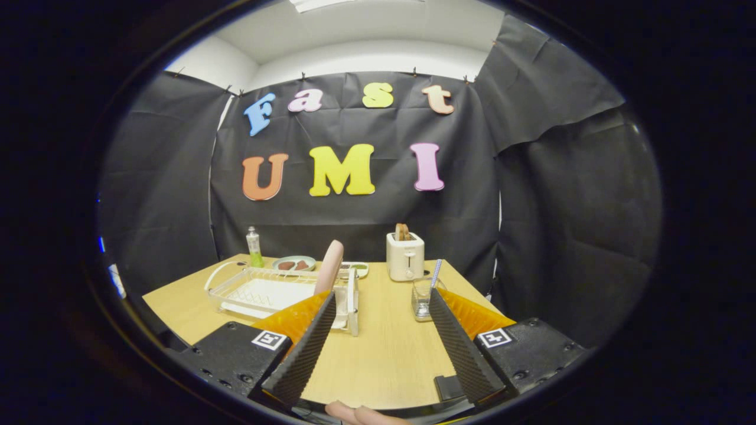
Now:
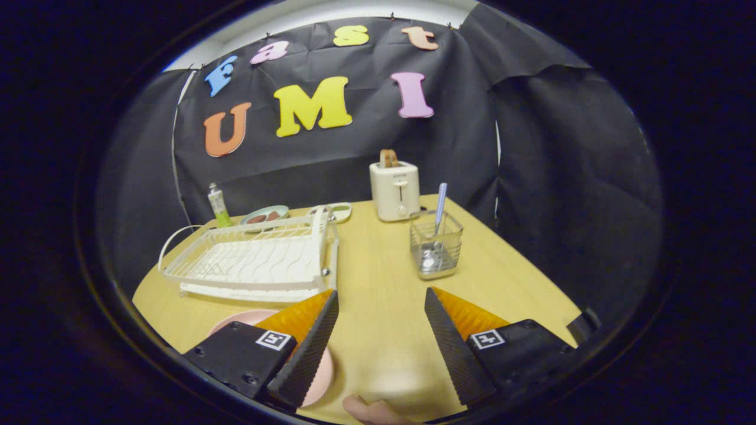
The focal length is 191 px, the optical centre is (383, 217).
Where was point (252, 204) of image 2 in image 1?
[282, 250]
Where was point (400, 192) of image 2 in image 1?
[408, 261]
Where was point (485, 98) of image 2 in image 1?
[492, 165]
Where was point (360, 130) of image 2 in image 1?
[381, 200]
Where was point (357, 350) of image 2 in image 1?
[368, 361]
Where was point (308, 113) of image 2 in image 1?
[337, 178]
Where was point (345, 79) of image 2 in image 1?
[371, 147]
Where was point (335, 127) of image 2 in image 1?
[360, 195]
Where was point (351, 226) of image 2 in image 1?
[367, 281]
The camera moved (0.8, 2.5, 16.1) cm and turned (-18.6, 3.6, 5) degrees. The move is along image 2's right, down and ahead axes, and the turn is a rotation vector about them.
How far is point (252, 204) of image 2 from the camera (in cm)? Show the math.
In image 1: (282, 250)
Lens distortion: too large to triangulate
Depth ≈ 78.4 cm
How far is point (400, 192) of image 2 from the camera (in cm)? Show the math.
In image 1: (408, 261)
Lens distortion: too large to triangulate
Depth ≈ 51.7 cm
